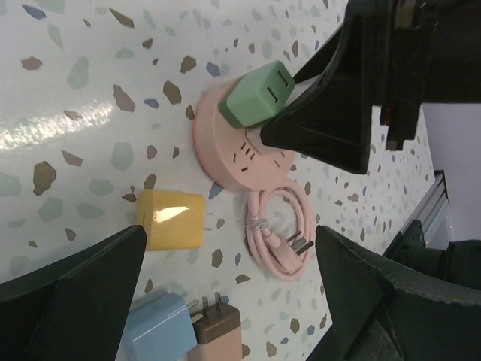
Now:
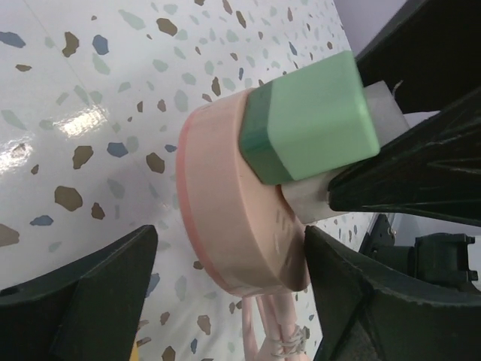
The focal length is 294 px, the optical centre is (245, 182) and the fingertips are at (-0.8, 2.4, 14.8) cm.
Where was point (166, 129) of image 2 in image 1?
[251, 68]
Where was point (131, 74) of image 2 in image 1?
[234, 14]
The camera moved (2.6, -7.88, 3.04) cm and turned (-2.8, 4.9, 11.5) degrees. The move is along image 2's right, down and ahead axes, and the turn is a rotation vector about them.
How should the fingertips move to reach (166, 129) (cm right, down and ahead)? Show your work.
Match in image 1: (251, 68)
Lens distortion: small
Without the rotation = (251, 68) rotated by (2.8, -4.9, -11.5) degrees = (201, 54)
Parallax in y = 54 - 129 = -75 px
Pixels from centre = 54 - 182 = -128 px
Depth = (focal length * move down - pixels from centre * move ahead) / parallax = (294 * (-7.88) - (-128) * 3.04) / (-75) = (-2316.72 - (-389.12)) / (-75) = -1927.6 / (-75) = 25.7 cm
Right of the camera = (x - centre x) * depth / focal length = (166 - 245) * 25.7 / 294 = -6.9 cm
Down from the camera = (y - centre y) * depth / focal length = (129 - 182) * 25.7 / 294 = -4.6 cm
From the fingertips = (right, down, depth) - fingertips = (-6.9, -4.6, 25.7) - (-0.8, 2.4, 14.8) = (-6.1, -7.0, 10.9) cm
Between the fingers? no
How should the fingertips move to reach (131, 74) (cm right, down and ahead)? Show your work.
Match in image 1: (234, 14)
Lens distortion: small
Without the rotation = (234, 14) rotated by (2.8, -4.9, -11.5) degrees = (172, 1)
Parallax in y = 1 - 74 = -73 px
Pixels from centre = 1 - 182 = -181 px
Depth = (focal length * move down - pixels from centre * move ahead) / parallax = (294 * (-7.88) - (-181) * 3.04) / (-73) = (-2316.72 - (-550.24)) / (-73) = -1766.48 / (-73) = 24.2 cm
Right of the camera ~ -9.5 cm
Down from the camera ~ -9.0 cm
From the fingertips = (right, down, depth) - fingertips = (-9.5, -9.0, 24.2) - (-0.8, 2.4, 14.8) = (-8.7, -11.4, 9.4) cm
Between the fingers? no
